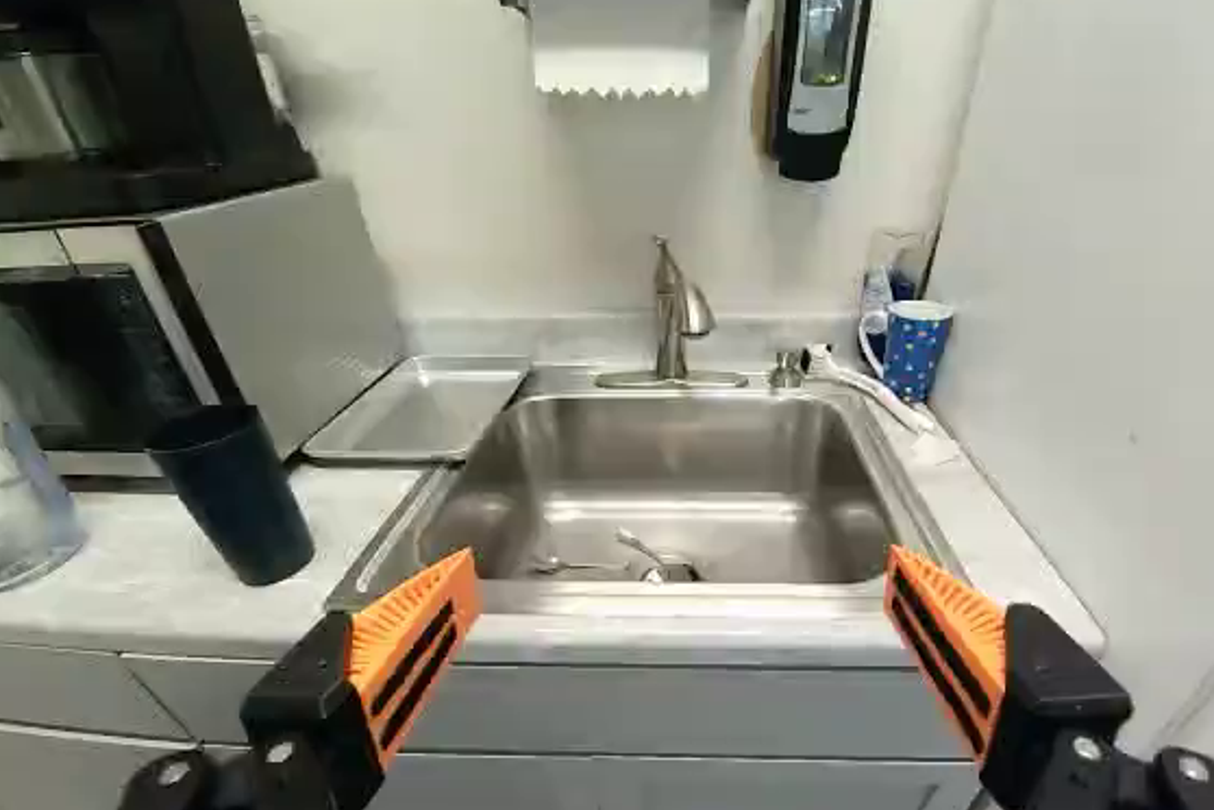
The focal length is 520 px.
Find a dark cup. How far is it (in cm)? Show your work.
Position in the image: (236, 495)
Opposite edges: (190, 410), (283, 577)
Span in pixels = √((283 − 190)² + (577 − 410)²) = 191 px
True span ≈ 17.5 cm
Depth = focal length × true span / span in pixels = 520 × 17.5 / 191 = 47.6 cm
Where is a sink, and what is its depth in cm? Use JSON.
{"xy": [723, 469], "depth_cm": 83.6}
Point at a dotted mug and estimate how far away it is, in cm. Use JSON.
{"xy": [912, 349], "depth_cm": 71.5}
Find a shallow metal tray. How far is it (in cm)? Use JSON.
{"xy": [418, 410], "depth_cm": 77.5}
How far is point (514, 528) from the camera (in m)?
0.788
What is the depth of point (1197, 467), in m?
0.352
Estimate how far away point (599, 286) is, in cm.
86.6
